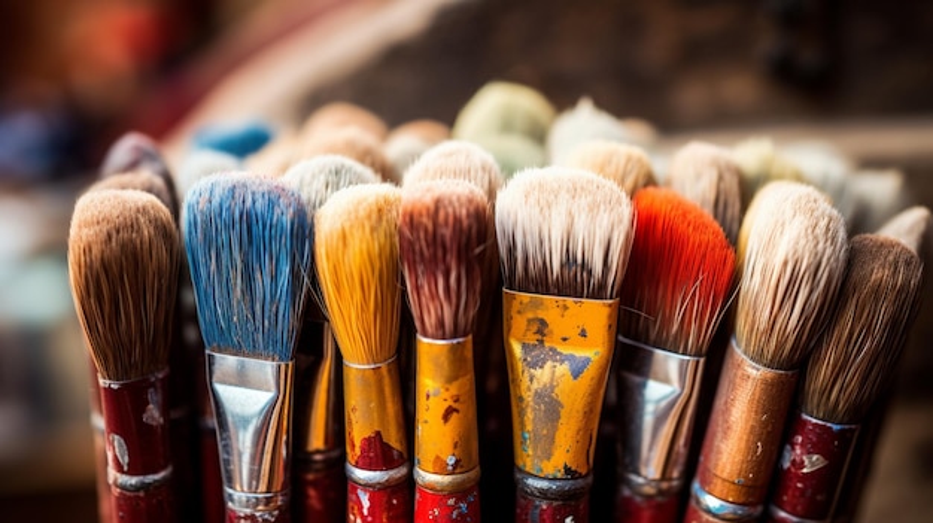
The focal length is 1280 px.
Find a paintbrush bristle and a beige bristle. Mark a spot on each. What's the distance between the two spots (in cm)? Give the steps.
Paintbrush bristle: at (787, 273), depth ≈ 26.0 cm
Beige bristle: at (124, 280), depth ≈ 26.1 cm
Offset across the image ≈ 13.5 cm
Depth offset = 26.1 - 26.0 = 0.1 cm
Total distance = √(offset across the image² + depth offset²) = √(13.5² + 0.1²) = 13.5 cm
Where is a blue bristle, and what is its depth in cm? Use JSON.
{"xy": [248, 264], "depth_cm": 26.3}
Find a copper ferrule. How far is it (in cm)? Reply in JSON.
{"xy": [556, 379], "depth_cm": 26.6}
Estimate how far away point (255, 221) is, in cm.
25.9
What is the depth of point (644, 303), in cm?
27.7
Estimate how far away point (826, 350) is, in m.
0.268
